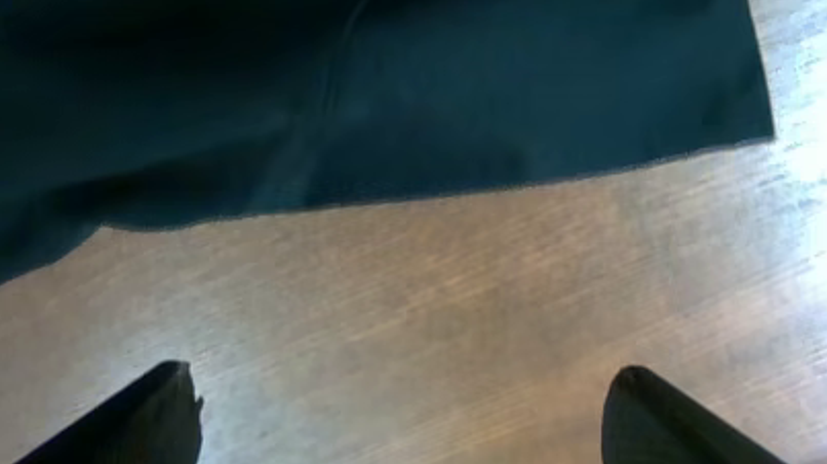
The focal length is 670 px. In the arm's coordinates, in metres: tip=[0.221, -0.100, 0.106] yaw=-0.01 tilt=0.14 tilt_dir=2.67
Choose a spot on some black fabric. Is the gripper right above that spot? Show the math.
Black fabric: pixel (417, 11)
Going straight down, the gripper lands at: (451, 137)
Offset right in the image ≈ -0.010 m
Offset up in the image ≈ 0.037 m
Image right, in the arm's axes = (cos(yaw), sin(yaw)) = (cos(-0.01), sin(-0.01)) = (1.000, -0.010)
Image up, in the arm's axes = (-sin(yaw), cos(yaw)) = (0.010, 1.000)
Move = offset right * image right + offset up * image up = -0.010 * (1.000, -0.010) + 0.037 * (0.010, 1.000) = (-0.010, 0.037) m
Goal = tip + move = (0.221, -0.100) + (-0.010, 0.037) = (0.211, -0.063) m
Length of the move = sqrt((-0.010)^2 + 0.037^2) = 0.038 m
Lined up (within 0.02 m)? 0.038 >= 0.02, so no
